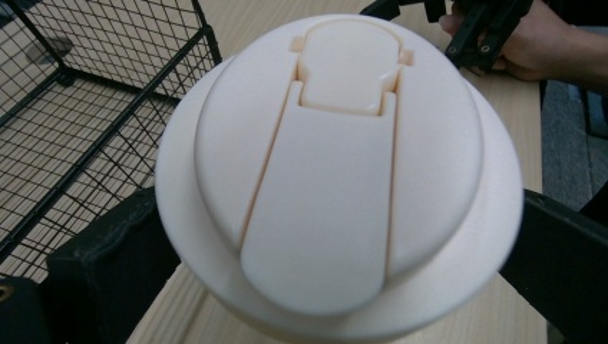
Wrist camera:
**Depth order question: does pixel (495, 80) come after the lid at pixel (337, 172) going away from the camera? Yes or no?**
yes

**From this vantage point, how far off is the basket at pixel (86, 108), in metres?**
Its depth is about 0.307 metres.

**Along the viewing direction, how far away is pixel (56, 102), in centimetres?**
It's roughly 31.2 centimetres from the lens.

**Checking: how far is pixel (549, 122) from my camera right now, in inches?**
Its depth is about 39.9 inches.

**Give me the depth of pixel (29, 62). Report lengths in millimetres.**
The camera is 342 millimetres from pixel (29, 62).

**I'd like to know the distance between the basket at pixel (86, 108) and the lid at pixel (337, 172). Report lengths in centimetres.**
~34.1 centimetres

